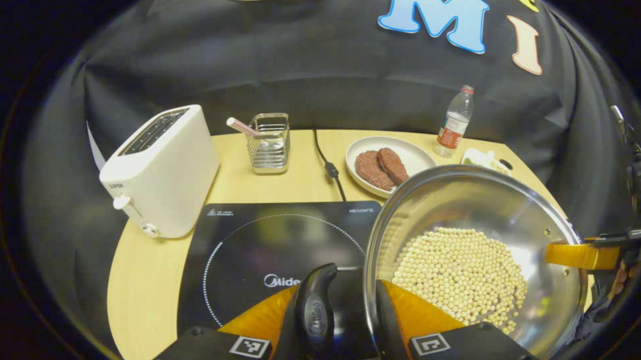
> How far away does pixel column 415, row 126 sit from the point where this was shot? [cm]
It's 59.9cm away.
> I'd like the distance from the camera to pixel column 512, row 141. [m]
Its depth is about 0.614m.
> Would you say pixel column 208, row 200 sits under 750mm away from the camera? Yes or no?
Yes.
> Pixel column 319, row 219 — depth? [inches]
11.3in or so.
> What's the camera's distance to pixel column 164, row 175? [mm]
It's roughly 240mm from the lens.
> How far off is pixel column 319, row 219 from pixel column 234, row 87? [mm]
Looks like 434mm.
